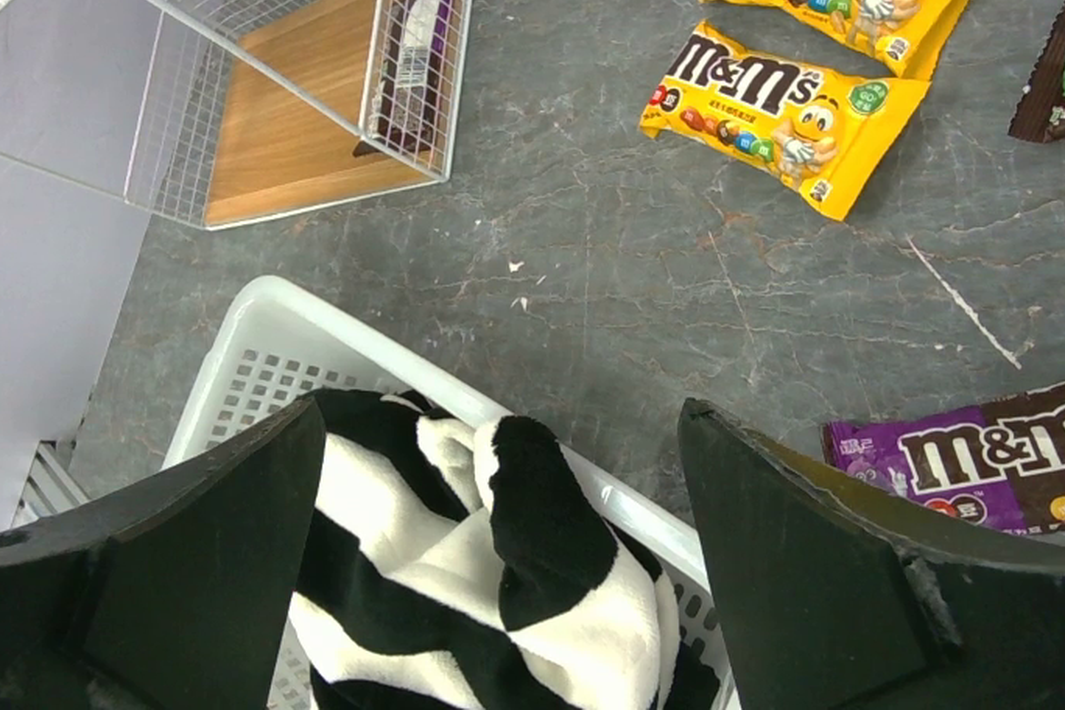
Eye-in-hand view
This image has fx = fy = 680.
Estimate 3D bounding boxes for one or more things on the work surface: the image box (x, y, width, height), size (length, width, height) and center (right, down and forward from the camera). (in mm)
1. yellow M&M's bag: [638, 22, 292, 198], [114, 63, 28], [114, -114, 325] mm

